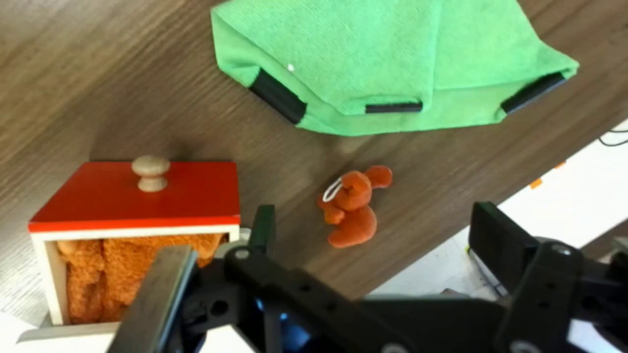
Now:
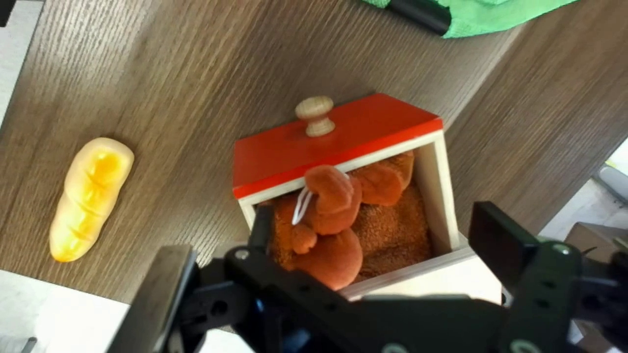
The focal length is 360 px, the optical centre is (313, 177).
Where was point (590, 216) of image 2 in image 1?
[458, 286]
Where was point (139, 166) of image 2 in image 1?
out of view
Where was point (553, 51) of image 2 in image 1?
[390, 162]
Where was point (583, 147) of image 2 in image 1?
[404, 243]
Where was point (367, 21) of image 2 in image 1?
[233, 92]
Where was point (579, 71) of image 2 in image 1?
[409, 183]
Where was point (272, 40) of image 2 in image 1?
[137, 81]
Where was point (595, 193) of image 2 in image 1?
[468, 268]
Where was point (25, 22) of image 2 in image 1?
out of view
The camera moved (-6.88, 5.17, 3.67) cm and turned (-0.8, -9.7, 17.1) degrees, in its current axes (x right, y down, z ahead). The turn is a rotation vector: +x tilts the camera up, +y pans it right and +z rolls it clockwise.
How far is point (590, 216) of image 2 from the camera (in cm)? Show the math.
In image 1: (458, 286)
Lens distortion: small
Without the rotation = (458, 286) rotated by (0.8, 9.7, -17.1) degrees = (562, 229)
Shift in x = 562 - 590 = -28 px
Pixels from centre = 562 - 313 = 249 px
Depth = (focal length · move right - pixels from centre · move ahead) / shift = (360 · (-6.88) - 249 · 3.67) / (-28) = (-2476.8 - 913.83) / (-28) = -3390.63 / (-28) = 121.1 cm
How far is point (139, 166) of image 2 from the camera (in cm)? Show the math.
In image 1: out of view, so can't triangulate
Depth by eye ≈ 25.9 cm
